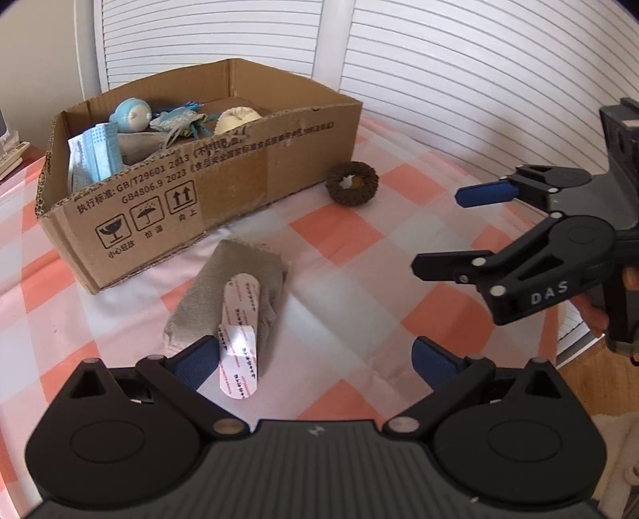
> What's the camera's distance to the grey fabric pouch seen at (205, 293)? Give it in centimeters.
17.0 cm
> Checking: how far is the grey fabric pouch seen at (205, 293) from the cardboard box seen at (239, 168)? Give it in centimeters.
8.6 cm
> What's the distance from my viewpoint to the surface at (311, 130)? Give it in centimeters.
20.9 cm
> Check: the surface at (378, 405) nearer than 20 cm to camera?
yes
